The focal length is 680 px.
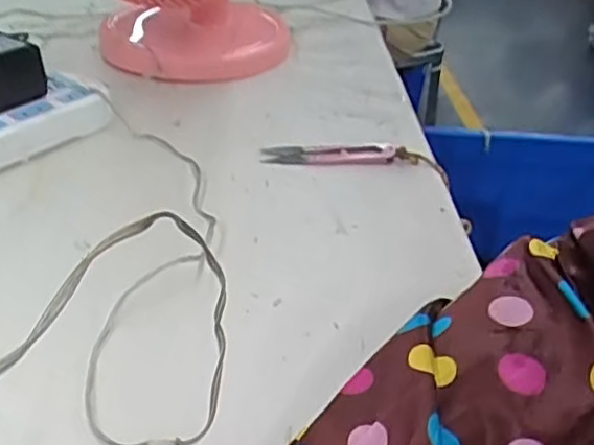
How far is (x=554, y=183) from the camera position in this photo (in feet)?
4.212

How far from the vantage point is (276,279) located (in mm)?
408

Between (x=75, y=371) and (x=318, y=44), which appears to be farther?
(x=318, y=44)

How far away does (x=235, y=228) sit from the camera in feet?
1.466

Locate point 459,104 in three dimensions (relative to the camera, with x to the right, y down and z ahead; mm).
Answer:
(615, -447, 2624)

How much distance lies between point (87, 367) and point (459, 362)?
0.606 feet

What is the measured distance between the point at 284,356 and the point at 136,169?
0.227 m

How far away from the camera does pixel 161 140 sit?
0.542m

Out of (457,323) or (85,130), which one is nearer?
(457,323)

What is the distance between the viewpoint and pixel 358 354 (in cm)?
35.9

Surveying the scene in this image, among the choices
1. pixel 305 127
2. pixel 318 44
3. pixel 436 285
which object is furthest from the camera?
pixel 318 44

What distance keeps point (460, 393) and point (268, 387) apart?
0.362 feet

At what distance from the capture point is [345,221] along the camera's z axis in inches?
18.20

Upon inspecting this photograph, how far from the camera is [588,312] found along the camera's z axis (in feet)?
0.886

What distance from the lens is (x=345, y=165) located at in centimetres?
51.9

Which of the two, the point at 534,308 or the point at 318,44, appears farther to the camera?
the point at 318,44

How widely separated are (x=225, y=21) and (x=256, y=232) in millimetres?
349

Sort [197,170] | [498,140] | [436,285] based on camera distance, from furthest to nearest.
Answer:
1. [498,140]
2. [197,170]
3. [436,285]

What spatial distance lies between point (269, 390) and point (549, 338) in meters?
0.135

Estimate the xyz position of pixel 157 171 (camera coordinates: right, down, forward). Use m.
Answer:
(-0.107, -0.039, 0.516)

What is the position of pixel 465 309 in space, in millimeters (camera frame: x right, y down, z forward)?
(74, 39, 303)

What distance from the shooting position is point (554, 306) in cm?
28.1

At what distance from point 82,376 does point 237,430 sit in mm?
86
